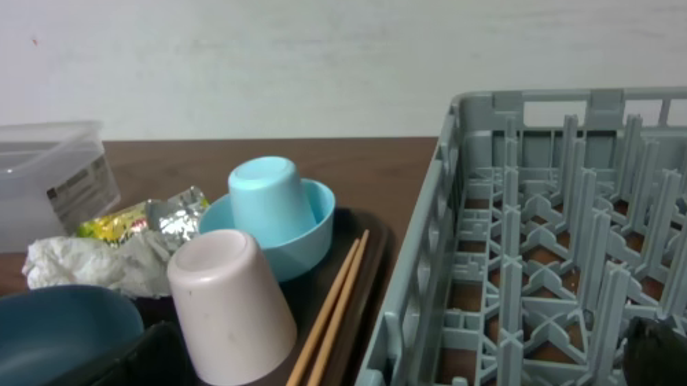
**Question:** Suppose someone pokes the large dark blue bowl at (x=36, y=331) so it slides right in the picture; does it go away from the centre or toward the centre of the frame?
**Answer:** toward the centre

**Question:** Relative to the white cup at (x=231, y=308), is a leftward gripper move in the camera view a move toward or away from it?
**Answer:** toward

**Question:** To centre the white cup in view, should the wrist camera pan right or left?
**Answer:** left

